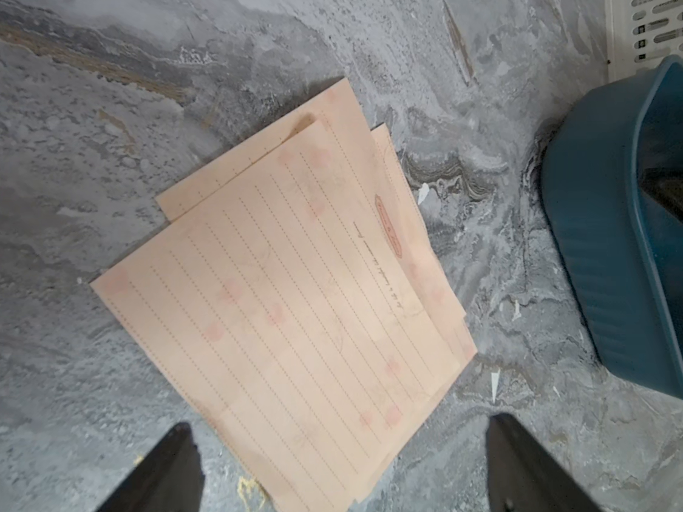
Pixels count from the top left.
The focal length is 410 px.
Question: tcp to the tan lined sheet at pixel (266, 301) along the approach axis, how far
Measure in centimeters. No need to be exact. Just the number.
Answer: 7

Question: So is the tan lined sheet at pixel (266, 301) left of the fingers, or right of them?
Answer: left

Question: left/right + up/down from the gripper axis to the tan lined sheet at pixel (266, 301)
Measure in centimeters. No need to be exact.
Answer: 3 left; 2 down

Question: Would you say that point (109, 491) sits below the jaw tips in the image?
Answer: yes

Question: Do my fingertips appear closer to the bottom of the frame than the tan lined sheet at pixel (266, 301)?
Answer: yes

